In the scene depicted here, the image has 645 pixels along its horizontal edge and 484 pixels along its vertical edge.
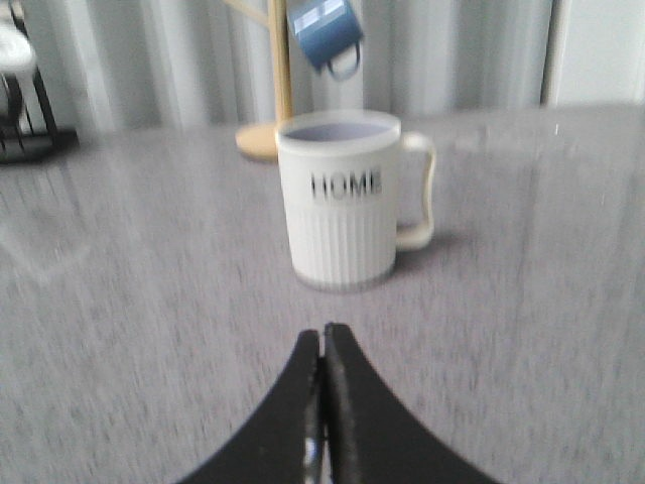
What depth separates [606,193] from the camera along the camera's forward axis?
1.508 feet

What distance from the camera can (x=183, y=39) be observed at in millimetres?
719

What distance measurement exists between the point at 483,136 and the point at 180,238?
0.42 metres

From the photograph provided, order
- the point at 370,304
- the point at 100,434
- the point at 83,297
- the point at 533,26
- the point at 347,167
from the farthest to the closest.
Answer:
1. the point at 533,26
2. the point at 83,297
3. the point at 370,304
4. the point at 347,167
5. the point at 100,434

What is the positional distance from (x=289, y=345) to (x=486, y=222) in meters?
0.22

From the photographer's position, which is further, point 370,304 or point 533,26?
point 533,26

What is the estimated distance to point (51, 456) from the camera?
228 millimetres

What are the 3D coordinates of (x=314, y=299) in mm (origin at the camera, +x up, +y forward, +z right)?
(-46, 330, -3)

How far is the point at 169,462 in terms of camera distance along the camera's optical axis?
0.22 m

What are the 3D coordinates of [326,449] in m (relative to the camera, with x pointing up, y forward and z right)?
(-0.045, 0.103, 0.001)

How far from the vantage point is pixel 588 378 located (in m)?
0.25

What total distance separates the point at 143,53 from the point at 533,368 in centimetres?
68.9

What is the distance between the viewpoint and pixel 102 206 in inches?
19.53

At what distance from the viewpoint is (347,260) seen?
1.086ft

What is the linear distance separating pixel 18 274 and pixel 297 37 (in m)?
0.35

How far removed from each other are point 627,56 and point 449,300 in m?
0.58

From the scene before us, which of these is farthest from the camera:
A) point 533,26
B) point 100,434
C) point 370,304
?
point 533,26

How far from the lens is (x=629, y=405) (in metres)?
0.23

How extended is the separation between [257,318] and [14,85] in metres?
0.47

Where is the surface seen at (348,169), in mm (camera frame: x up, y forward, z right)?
(37, 300, 17)

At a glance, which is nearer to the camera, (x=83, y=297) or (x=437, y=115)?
(x=83, y=297)

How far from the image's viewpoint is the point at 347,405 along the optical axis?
0.261ft

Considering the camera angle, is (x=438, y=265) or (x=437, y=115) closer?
(x=438, y=265)
